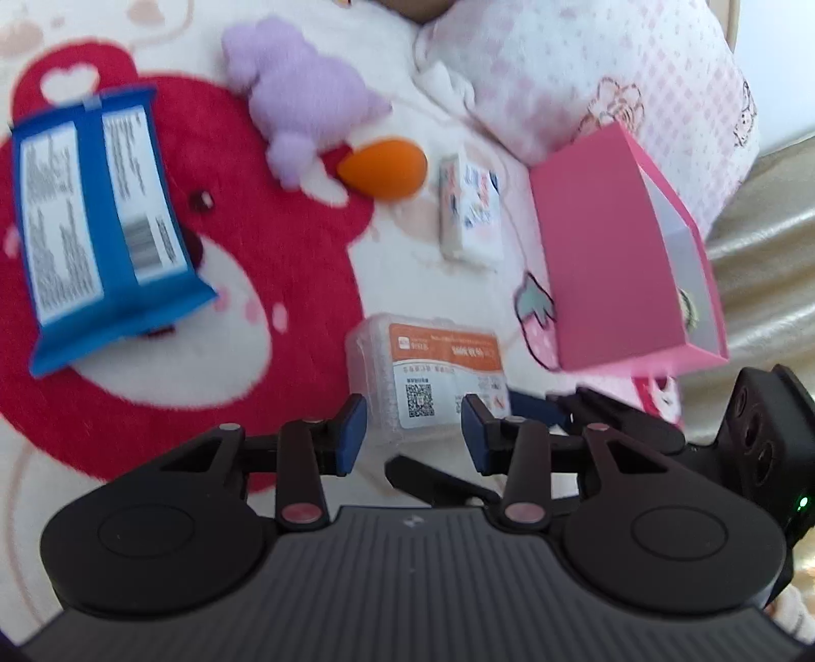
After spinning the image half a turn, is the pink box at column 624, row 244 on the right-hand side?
no
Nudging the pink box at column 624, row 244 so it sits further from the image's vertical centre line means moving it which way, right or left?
right
